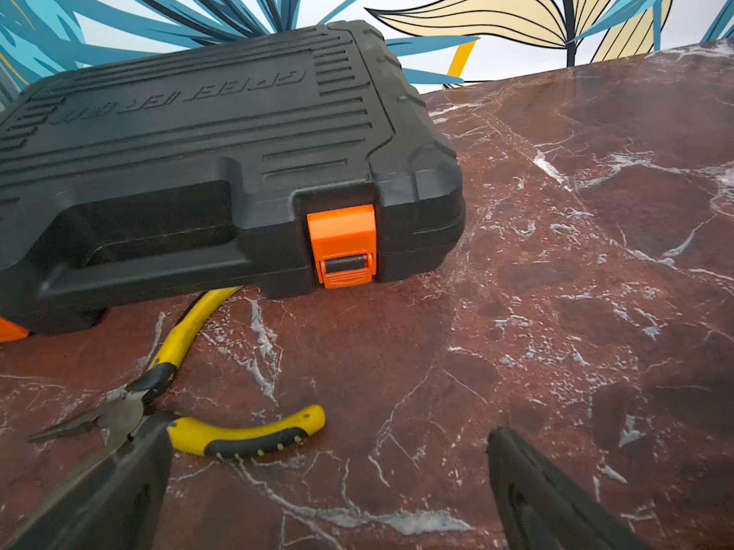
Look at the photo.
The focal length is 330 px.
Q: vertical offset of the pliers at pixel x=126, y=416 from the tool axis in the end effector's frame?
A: 0.065 m down
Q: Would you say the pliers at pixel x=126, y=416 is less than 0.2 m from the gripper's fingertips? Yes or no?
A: yes
